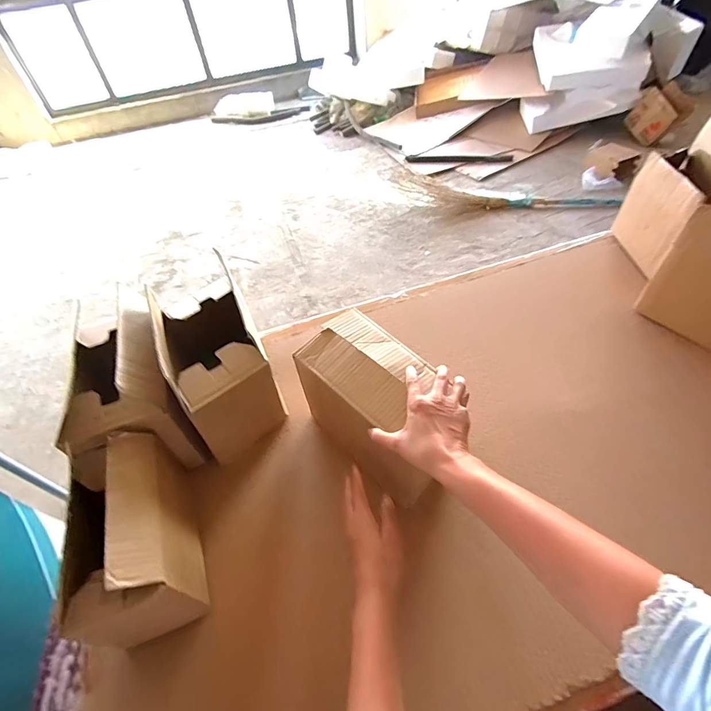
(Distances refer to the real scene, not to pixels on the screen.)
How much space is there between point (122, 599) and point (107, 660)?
0.135 metres

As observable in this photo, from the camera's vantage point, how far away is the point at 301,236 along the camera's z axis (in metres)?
2.438

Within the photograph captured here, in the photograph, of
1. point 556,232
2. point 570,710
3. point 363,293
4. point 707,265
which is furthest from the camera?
point 556,232

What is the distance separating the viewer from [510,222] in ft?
7.549

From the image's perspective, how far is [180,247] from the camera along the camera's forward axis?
2418 millimetres

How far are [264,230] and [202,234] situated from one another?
398 millimetres

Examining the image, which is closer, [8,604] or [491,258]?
[8,604]

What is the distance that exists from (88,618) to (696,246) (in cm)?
94.2

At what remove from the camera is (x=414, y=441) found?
0.428 meters

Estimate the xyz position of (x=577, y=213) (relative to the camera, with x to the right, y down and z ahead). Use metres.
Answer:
(1.322, -0.843, 2.312)

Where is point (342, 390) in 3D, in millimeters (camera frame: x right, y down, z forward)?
(-17, 46, 514)

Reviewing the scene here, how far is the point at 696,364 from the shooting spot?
67.0 centimetres

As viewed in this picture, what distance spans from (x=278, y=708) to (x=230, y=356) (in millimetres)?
435

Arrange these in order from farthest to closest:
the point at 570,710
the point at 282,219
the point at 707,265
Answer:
the point at 282,219, the point at 707,265, the point at 570,710

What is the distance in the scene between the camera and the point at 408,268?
2145 millimetres

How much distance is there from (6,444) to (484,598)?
197.4 cm

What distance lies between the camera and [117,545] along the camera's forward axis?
39.2cm

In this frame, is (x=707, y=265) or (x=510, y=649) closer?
(x=510, y=649)

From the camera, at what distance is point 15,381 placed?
180.1 centimetres

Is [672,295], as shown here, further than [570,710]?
Yes

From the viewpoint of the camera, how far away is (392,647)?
0.365m

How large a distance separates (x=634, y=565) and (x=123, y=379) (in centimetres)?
54.2

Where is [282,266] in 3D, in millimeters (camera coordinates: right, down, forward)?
(-423, -513, 2244)
